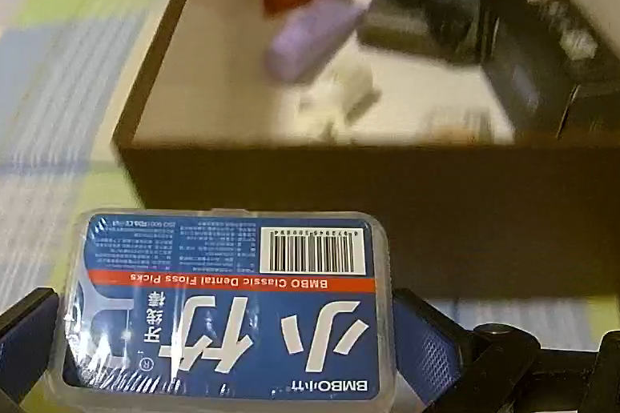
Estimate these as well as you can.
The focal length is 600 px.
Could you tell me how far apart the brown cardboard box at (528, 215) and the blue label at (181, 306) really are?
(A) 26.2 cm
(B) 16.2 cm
(B)
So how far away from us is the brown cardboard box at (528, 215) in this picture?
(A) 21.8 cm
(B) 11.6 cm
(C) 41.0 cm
(A)
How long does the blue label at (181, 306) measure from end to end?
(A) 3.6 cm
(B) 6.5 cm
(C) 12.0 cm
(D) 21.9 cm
(B)
